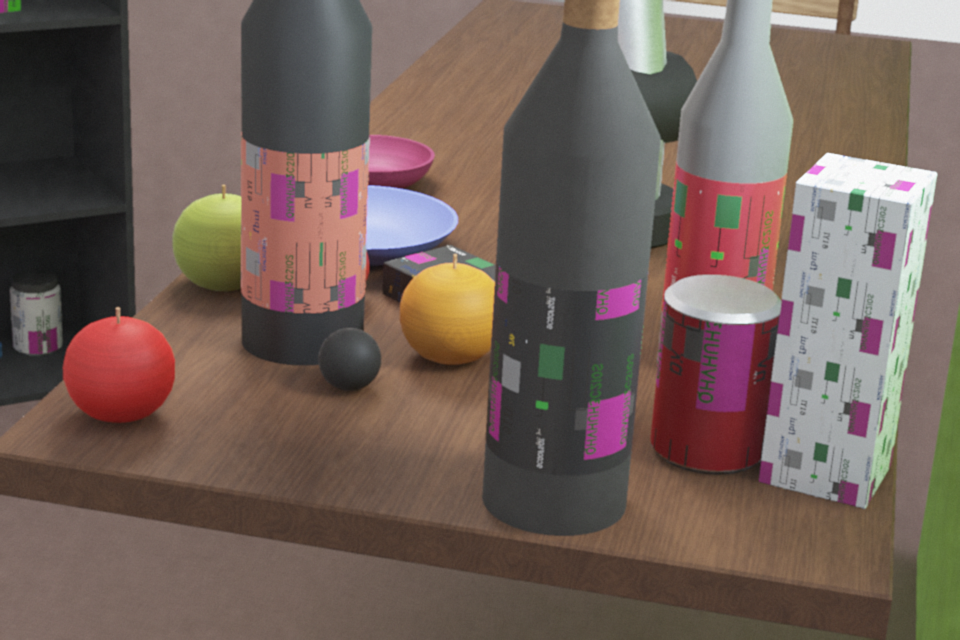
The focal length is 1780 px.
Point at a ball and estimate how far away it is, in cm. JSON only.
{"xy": [349, 359], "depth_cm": 118.9}
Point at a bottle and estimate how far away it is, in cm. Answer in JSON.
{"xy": [570, 285], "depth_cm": 98.5}
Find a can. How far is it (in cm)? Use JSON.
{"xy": [714, 373], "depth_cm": 109.7}
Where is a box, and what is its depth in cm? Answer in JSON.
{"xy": [845, 327], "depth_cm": 106.1}
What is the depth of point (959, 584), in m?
1.832
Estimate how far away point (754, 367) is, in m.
1.100
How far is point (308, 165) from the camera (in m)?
1.192
